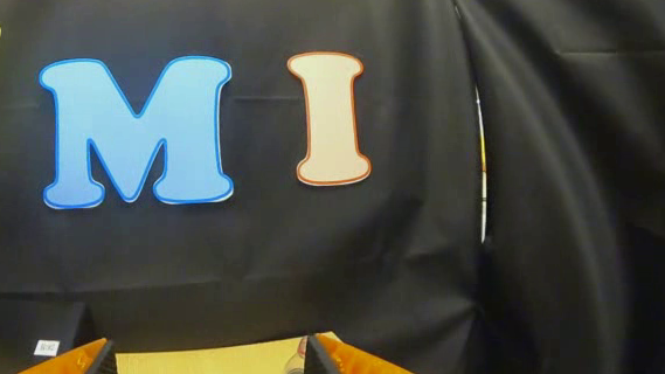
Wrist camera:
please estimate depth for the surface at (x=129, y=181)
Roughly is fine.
about 580 mm
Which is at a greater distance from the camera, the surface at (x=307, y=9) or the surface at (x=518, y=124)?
the surface at (x=518, y=124)
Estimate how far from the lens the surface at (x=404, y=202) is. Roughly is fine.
about 884 mm
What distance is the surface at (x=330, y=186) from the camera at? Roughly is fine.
about 784 mm
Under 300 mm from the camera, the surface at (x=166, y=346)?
no
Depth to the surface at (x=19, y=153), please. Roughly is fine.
about 473 mm
